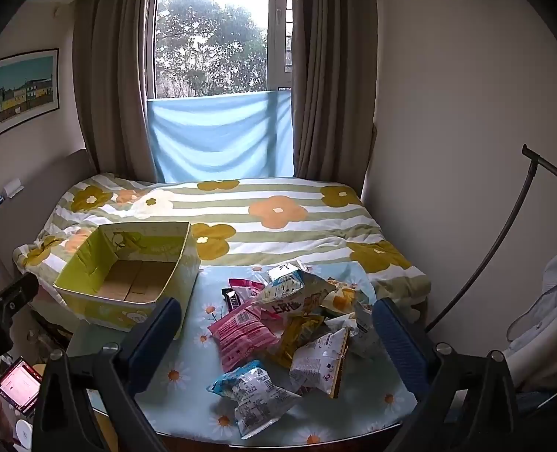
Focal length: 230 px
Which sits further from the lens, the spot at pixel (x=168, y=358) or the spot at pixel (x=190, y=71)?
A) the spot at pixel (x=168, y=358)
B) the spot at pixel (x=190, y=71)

B

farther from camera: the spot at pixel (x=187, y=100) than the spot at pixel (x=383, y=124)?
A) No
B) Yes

B

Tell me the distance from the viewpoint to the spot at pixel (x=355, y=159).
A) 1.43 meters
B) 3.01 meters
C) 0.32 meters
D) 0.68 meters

A

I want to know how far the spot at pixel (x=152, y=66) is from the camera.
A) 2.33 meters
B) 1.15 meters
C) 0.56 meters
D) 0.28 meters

B

